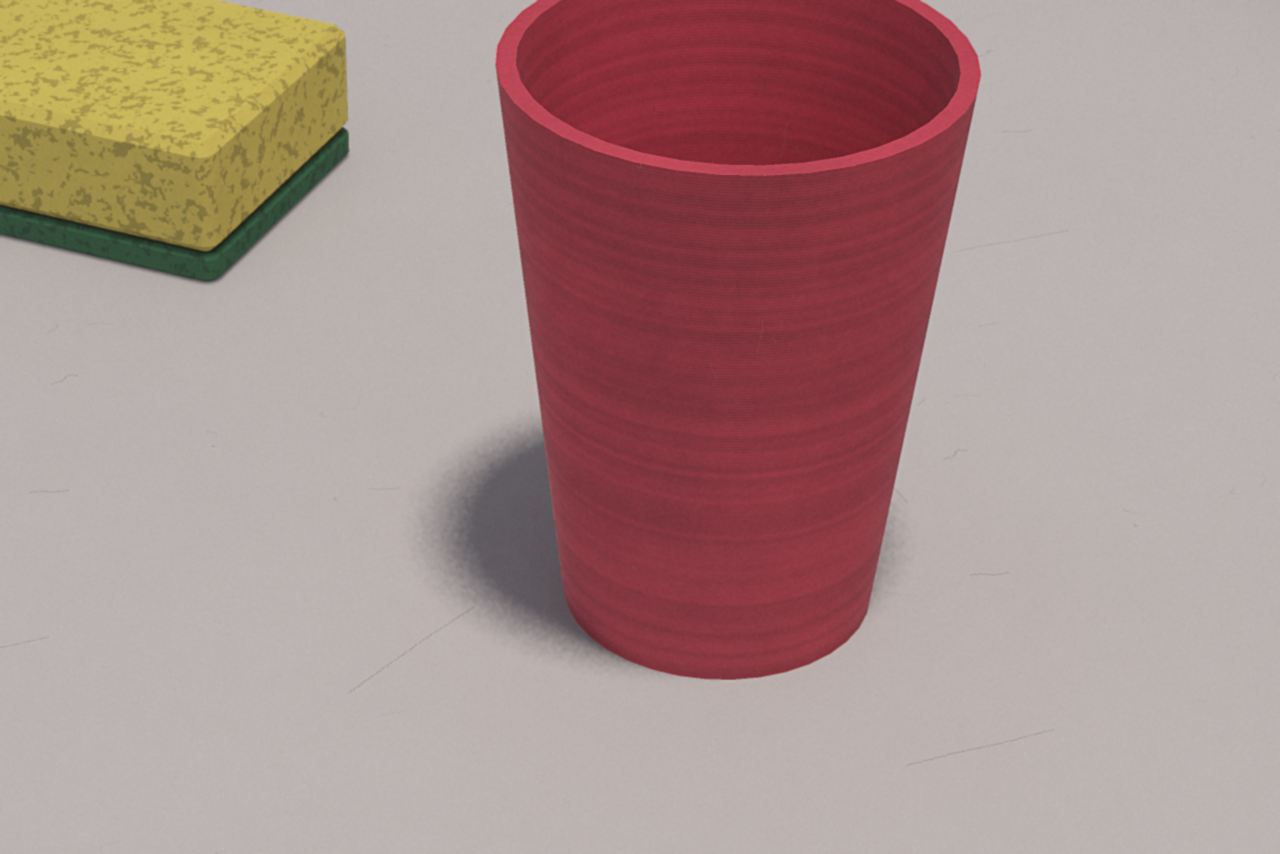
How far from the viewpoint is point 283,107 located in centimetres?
61.6

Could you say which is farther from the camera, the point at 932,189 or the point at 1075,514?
the point at 1075,514

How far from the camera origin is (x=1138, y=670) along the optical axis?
51.2 cm

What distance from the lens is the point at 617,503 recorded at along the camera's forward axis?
1.612ft

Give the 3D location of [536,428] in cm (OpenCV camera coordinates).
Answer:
(-1.8, 0.0, 56.7)

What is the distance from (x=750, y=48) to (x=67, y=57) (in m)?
0.168

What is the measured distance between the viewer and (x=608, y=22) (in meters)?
0.502

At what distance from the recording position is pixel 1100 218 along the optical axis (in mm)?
634

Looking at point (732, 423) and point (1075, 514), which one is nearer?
point (732, 423)

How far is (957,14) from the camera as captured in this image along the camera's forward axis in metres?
0.710

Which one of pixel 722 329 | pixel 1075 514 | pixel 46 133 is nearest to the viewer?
pixel 722 329

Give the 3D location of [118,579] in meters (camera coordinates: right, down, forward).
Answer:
(-0.084, 0.025, 0.527)

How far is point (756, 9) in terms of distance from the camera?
507 millimetres

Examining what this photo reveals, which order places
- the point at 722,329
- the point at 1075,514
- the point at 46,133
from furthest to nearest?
the point at 46,133, the point at 1075,514, the point at 722,329

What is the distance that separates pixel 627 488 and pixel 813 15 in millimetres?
80

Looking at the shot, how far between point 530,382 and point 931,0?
0.181 meters

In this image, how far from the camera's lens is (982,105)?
674 mm

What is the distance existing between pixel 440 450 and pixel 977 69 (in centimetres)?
13.2

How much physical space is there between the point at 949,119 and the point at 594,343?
61 mm

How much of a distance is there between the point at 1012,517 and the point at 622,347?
103 mm

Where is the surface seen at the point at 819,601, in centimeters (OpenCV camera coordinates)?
(2.8, 2.7, 50.3)

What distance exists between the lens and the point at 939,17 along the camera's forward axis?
490mm
